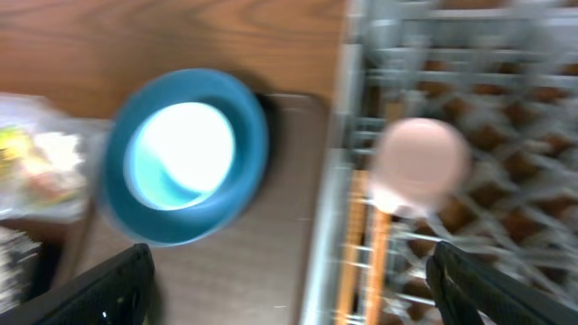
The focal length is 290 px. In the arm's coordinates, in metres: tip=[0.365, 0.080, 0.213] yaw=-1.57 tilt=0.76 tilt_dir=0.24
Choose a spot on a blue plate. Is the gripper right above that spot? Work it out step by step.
Blue plate: pixel (167, 228)
Going straight down, the gripper lands at: (324, 260)
Error right in the image ≈ -0.181 m
Error up in the image ≈ 0.030 m
Image right, in the arm's axes = (cos(yaw), sin(yaw)) = (cos(-1.57), sin(-1.57)) = (0.001, -1.000)
Image up, in the arm's axes = (-sin(yaw), cos(yaw)) = (1.000, 0.001)
Move = error right × image right + error up × image up = -0.181 × (0.001, -1.000) + 0.030 × (1.000, 0.001) = (0.030, 0.181) m
Goal = tip + move = (0.365, 0.080) + (0.030, 0.181) = (0.395, 0.261) m
Distance to move = √(0.030² + 0.181²) = 0.183 m
Lined up (within 0.02 m)? 0.183 ≥ 0.02, so no
